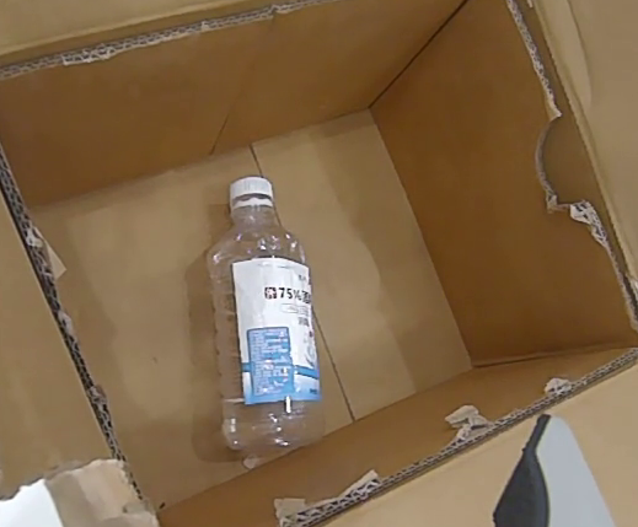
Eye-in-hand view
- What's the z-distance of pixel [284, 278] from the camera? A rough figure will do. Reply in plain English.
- In this image, the depth of pixel [284, 278] is roughly 38 cm.
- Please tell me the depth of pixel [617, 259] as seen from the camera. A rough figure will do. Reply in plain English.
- Pixel [617, 259] is at a depth of 36 cm.
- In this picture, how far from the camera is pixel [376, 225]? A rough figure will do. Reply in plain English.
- Seen from the camera, pixel [376, 225] lies at a depth of 49 cm.
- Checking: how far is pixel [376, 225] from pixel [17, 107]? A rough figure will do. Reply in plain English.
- In the real scene, pixel [376, 225] and pixel [17, 107] are separated by 29 cm, point to point.
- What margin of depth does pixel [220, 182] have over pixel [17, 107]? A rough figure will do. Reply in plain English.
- The difference in camera distance, pixel [220, 182] minus pixel [17, 107], is 17 cm.
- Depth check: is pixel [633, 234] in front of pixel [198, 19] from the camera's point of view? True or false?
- false
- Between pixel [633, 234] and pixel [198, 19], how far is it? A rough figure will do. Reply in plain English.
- The distance separating pixel [198, 19] and pixel [633, 234] is roughly 26 cm.
